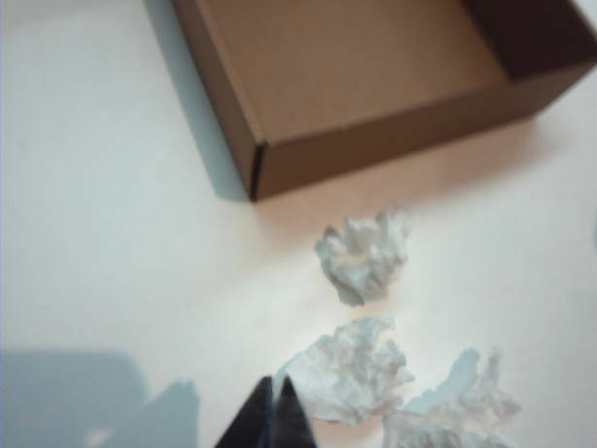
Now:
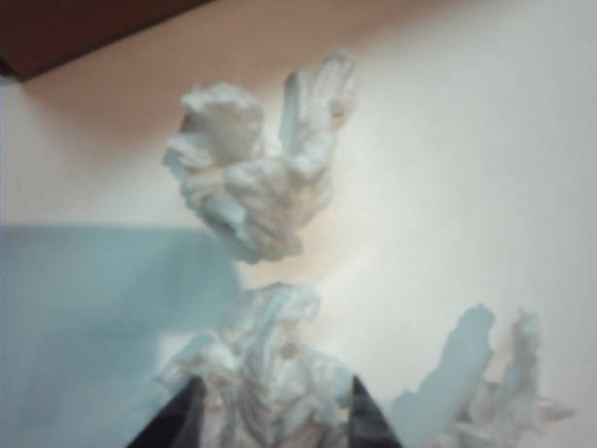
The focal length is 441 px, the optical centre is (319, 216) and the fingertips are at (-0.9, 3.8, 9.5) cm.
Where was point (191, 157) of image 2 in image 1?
[337, 247]
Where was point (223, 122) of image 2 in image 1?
[363, 234]
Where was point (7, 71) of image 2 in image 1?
[253, 197]
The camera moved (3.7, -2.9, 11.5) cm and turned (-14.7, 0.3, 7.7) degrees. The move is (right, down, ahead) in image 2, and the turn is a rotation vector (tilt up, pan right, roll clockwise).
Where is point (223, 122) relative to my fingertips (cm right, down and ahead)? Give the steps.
Same point in image 1: (363, 234)
Lens distortion: small
Corrected for the turn = (363, 234) rotated by (14.7, -0.3, -7.7) degrees = (356, 114)
Disparity in x = 356 - 223 = 133 px
Pixels from centre = 356 - 319 = 37 px
Depth = (focal length * move right - pixels from centre * move ahead) / disparity = (441 * 3.7 - 37 * 11.5) / 133 = (1631.7 - 425.5) / 133 = 1206.2 / 133 = 9.1 cm
Right of the camera = (x - centre x) * depth / focal length = (223 - 319) * 9.1 / 441 = -2.0 cm
Down from the camera = (y - centre y) * depth / focal length = (122 - 216) * 9.1 / 441 = -1.9 cm
From the fingertips = (right, down, depth) - fingertips = (-2.0, -1.9, 9.1) - (-0.9, 3.8, 9.5) = (-1.1, -5.7, -0.4) cm
Is that point where the fingertips would close? no
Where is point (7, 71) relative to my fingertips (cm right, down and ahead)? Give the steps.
Same point in image 1: (253, 197)
Lens distortion: small
Corrected for the turn = (253, 197) rotated by (14.7, -0.3, -7.7) degrees = (238, 90)
Disparity in x = 238 - 7 = 231 px
Pixels from centre = 238 - 319 = -81 px
Depth = (focal length * move right - pixels from centre * move ahead) / disparity = (441 * 3.7 - (-81) * 11.5) / 231 = (1631.7 - (-931.5)) / 231 = 2563.2 / 231 = 11.1 cm
Right of the camera = (x - centre x) * depth / focal length = (7 - 319) * 11.1 / 441 = -7.9 cm
Down from the camera = (y - centre y) * depth / focal length = (71 - 216) * 11.1 / 441 = -3.6 cm
From the fingertips = (right, down, depth) - fingertips = (-7.9, -3.6, 11.1) - (-0.9, 3.8, 9.5) = (-7.0, -7.4, 1.6) cm
Is that point where the fingertips would close? no
